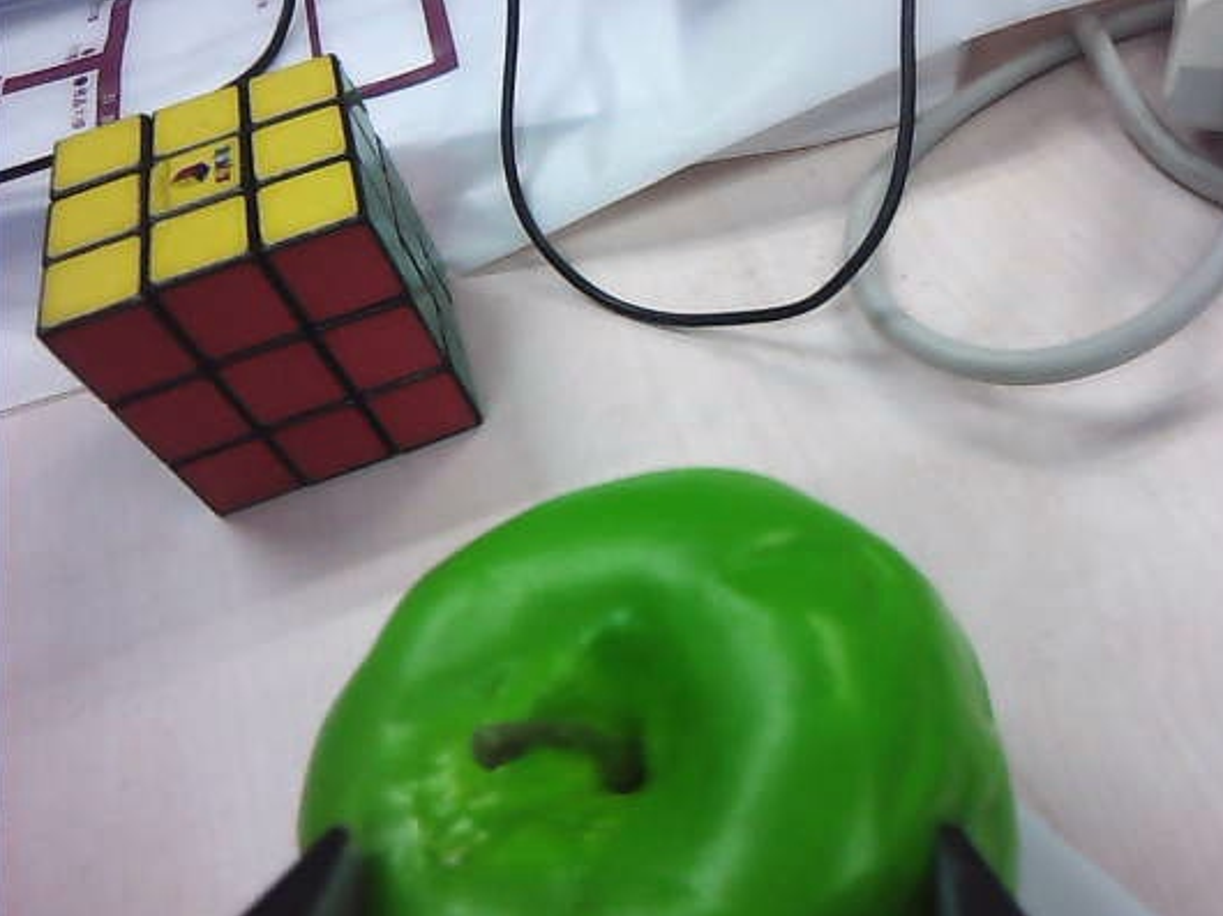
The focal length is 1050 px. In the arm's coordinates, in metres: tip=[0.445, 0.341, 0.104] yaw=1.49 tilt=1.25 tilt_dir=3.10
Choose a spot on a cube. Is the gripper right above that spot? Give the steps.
Cube: at (248, 291)
Going straight down, the gripper lands at: (646, 845)
Offset right in the picture ~ -0.081 m
Offset up in the picture ~ 0.102 m
Picture right, in the arm's axes = (cos(yaw), sin(yaw)) = (cos(1.49), sin(1.49)) = (0.081, 0.997)
Picture up, in the arm's axes = (-sin(yaw), cos(yaw)) = (-0.997, 0.081)
Move = offset right * picture right + offset up * picture up = -0.081 * (0.081, 0.997) + 0.102 * (-0.997, 0.081) = (-0.108, -0.072) m
New position = tip + move = (0.445, 0.341) + (-0.108, -0.072) = (0.337, 0.269) m
Length of the move = sqrt((-0.108)**2 + (-0.072)**2) = 0.130 m
Lined up (within 0.02 m)? 0.130 >= 0.02, so no
